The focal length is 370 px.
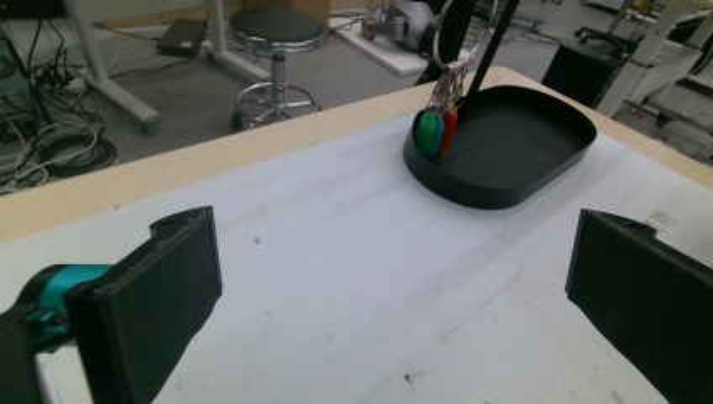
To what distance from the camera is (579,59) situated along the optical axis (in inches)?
70.67

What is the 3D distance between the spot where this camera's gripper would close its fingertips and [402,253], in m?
0.20

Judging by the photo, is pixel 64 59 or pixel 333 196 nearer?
pixel 333 196

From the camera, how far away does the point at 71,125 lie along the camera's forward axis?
52.07 inches

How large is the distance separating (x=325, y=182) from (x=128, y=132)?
1.33m

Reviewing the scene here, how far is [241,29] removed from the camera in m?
1.13

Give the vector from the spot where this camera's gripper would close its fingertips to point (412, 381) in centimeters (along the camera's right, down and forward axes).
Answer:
(2.7, 10.9, 12.2)

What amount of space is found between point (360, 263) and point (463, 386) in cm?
11.5

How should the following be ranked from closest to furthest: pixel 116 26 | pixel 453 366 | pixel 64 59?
pixel 453 366 → pixel 64 59 → pixel 116 26

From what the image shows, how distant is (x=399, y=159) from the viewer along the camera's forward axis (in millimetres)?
411

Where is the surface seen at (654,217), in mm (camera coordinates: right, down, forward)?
(330, 18, 401)

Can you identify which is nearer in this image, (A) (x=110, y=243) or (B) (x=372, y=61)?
(A) (x=110, y=243)

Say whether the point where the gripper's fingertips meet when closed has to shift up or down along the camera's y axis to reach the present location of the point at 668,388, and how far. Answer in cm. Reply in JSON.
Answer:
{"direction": "down", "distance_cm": 2.7}

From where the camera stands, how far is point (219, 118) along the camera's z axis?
4.995 feet

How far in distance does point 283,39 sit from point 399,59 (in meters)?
1.18

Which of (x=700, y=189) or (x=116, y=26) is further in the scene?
(x=116, y=26)

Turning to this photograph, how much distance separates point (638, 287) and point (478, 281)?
23.6 cm

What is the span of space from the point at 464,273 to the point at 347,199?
12.6 cm

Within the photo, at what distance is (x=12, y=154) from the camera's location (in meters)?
1.19

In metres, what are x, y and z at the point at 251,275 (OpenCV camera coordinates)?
(-0.080, 0.055, 0.276)

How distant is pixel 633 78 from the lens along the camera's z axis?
64.72 inches

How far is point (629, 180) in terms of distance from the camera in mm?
448

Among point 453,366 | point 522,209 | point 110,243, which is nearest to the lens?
point 453,366

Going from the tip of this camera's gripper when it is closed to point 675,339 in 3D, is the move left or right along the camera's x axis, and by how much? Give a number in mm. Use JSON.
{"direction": "right", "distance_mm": 49}

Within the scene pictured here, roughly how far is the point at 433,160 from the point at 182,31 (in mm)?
2060

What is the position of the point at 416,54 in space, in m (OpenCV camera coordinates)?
(0.364, -0.902, 2.231)

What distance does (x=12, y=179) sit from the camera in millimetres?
1112
